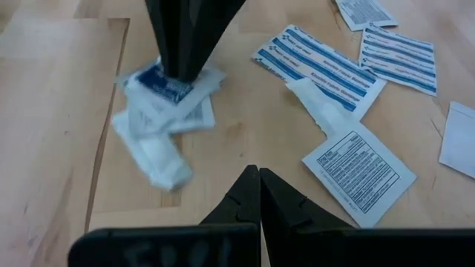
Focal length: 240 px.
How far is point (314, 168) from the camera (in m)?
0.135
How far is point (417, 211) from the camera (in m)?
0.129
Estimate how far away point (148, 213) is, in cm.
11.9
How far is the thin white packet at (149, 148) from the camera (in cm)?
13.2
